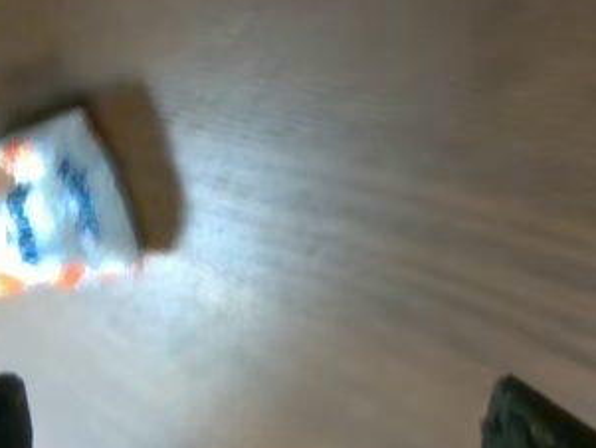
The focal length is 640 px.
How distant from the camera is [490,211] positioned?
14.1 cm

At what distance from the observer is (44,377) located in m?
0.290

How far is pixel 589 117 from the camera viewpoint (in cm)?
12.3

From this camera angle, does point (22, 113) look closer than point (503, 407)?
No

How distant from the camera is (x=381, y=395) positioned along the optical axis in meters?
0.181

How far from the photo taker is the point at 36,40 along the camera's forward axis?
200 mm

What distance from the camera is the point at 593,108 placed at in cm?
12.2

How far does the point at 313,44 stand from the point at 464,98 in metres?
0.037

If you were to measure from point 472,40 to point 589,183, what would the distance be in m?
0.036

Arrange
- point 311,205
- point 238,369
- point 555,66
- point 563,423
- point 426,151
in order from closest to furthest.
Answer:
point 563,423 → point 555,66 → point 426,151 → point 311,205 → point 238,369

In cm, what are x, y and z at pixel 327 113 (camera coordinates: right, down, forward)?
(0.7, -2.6, 15.3)

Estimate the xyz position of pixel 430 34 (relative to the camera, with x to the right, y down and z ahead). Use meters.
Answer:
(0.027, -0.039, 0.132)

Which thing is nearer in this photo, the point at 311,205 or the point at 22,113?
the point at 311,205

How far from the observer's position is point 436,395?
0.170 metres

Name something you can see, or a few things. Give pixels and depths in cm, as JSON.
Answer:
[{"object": "packet", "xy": [32, 207], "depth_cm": 18.5}]

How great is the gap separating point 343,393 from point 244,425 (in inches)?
1.90

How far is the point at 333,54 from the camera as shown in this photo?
146mm

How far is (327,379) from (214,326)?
4.1cm
